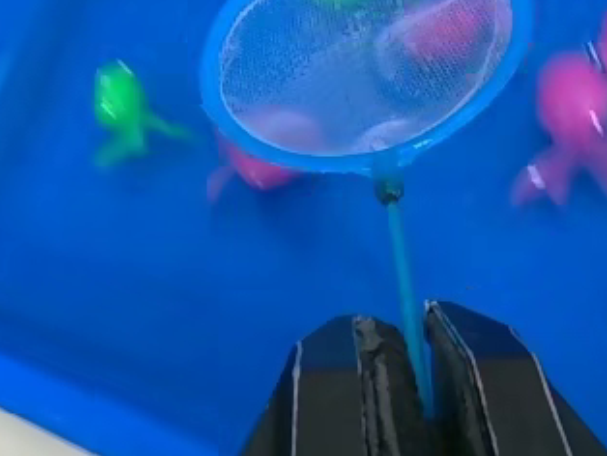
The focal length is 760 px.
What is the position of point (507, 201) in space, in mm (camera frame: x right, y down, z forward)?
(51, -6, 188)

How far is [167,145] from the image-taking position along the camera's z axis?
0.245 meters

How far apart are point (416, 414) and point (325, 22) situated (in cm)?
11.4

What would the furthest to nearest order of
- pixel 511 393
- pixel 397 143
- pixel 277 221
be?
pixel 277 221 → pixel 397 143 → pixel 511 393

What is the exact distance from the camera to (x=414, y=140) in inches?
6.07

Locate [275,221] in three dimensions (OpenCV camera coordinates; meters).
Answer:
(-0.008, -0.002, 0.215)

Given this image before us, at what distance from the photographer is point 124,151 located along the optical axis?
25.2 centimetres

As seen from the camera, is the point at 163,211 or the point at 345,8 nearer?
the point at 345,8

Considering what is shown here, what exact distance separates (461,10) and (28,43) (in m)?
0.180

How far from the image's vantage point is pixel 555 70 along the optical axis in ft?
0.618

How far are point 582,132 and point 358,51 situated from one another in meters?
0.059

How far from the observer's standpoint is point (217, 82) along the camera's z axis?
0.561 feet

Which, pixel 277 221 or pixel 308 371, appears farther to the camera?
pixel 277 221

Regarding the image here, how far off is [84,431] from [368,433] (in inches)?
3.90

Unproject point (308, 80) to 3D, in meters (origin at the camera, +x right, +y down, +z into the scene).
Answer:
(0.001, -0.031, 0.163)

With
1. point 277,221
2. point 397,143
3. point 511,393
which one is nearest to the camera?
point 511,393

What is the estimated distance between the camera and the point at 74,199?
0.843ft

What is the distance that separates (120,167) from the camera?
0.826 ft

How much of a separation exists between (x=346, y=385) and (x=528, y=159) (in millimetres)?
132

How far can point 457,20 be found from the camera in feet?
0.527

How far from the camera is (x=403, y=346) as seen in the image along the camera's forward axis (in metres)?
0.091

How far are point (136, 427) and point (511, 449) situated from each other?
0.100 metres
